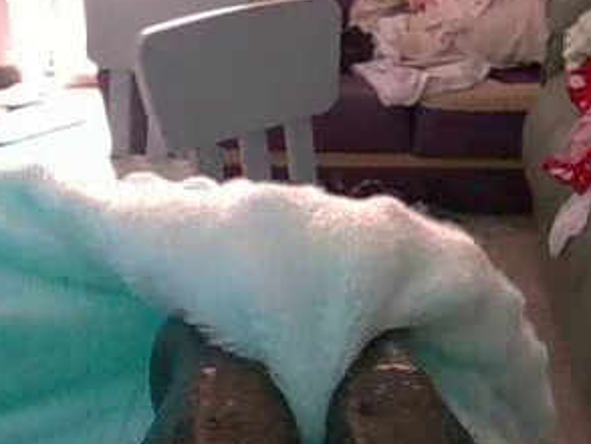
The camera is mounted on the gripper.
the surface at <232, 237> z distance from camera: 8.8 centimetres
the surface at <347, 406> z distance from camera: 7.2 centimetres
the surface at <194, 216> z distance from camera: 9.5 centimetres
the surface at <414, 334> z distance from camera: 9.2 centimetres
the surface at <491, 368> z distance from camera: 10.9 centimetres
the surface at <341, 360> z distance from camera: 7.8 centimetres
